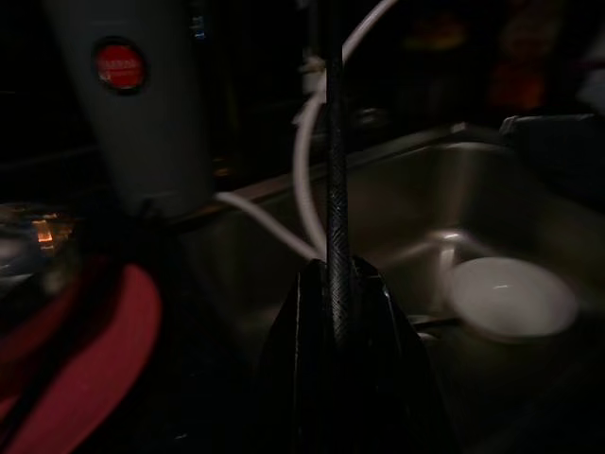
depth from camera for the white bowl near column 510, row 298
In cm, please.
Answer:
51.5 centimetres, roughly.
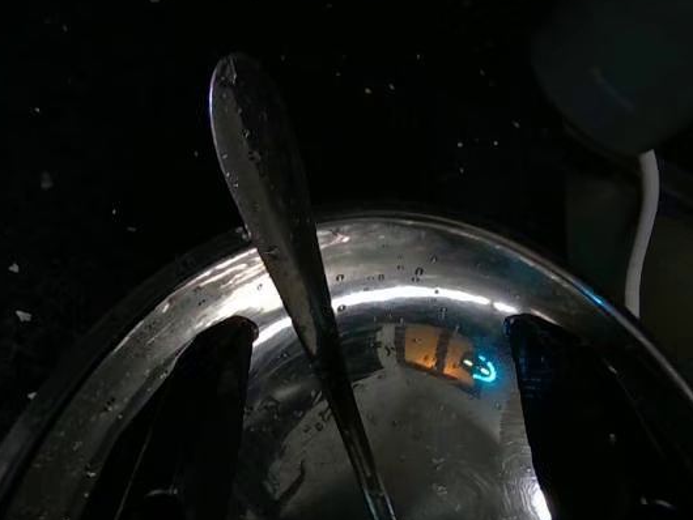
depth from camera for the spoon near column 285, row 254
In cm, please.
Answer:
8.4 centimetres, roughly.
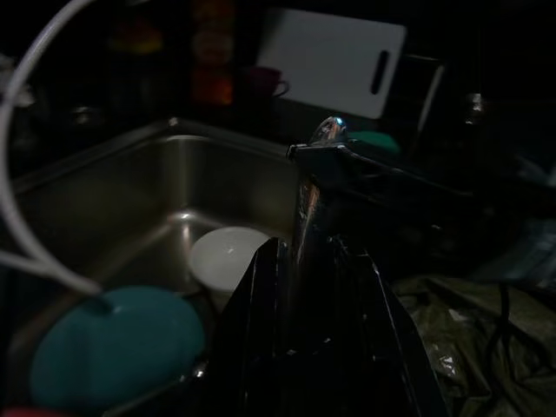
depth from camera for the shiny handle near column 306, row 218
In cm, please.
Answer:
10.5 centimetres, roughly.
